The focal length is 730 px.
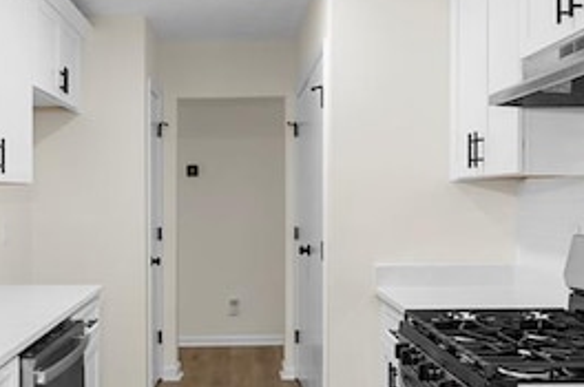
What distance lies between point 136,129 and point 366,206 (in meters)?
1.74

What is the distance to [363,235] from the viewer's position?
342 cm

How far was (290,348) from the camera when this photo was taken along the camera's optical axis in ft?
17.8

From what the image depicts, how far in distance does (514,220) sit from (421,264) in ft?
1.57

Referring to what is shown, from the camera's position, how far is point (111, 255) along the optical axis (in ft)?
14.6

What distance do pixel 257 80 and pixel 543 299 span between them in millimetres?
2977

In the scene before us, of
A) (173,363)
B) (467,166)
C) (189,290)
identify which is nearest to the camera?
(467,166)

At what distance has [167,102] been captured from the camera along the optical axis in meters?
5.36

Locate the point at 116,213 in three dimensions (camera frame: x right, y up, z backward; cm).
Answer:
(-109, -12, -445)

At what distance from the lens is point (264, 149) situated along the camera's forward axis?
265 inches

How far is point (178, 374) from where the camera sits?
535cm

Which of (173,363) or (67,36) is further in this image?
(173,363)

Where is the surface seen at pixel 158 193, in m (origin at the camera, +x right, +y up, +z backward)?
(-0.95, 0.00, -5.09)

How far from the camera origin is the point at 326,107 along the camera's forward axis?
11.4ft

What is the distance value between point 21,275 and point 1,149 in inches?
56.2

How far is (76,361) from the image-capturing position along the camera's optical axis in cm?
263

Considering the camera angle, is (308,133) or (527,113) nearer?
(527,113)

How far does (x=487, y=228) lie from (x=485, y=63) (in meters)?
0.86

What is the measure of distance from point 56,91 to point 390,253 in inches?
74.4

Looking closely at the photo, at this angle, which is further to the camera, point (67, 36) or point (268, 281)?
point (268, 281)

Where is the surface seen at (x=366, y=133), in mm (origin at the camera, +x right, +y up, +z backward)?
(334, 272, -3421)

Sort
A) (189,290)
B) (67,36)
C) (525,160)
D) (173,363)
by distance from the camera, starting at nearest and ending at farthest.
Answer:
(525,160) < (67,36) < (173,363) < (189,290)

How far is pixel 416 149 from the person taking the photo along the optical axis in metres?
3.46
